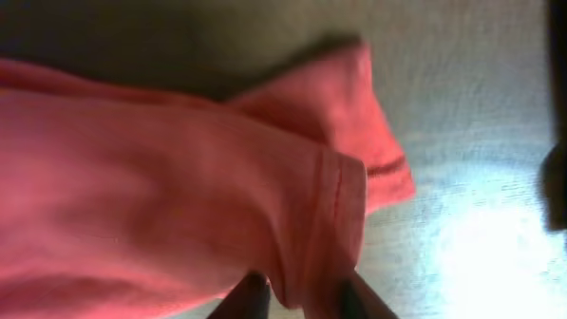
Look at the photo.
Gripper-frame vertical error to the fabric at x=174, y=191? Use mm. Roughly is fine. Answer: In the gripper frame, the vertical correction needed to align with the fabric at x=174, y=191 is 7mm up.
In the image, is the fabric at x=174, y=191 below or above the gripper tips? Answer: The fabric at x=174, y=191 appears above the gripper tips in the image.
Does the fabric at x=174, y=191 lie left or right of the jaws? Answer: Relative to the end effector, the fabric at x=174, y=191 falls on the left.
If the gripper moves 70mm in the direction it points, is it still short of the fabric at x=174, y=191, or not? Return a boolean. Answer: false
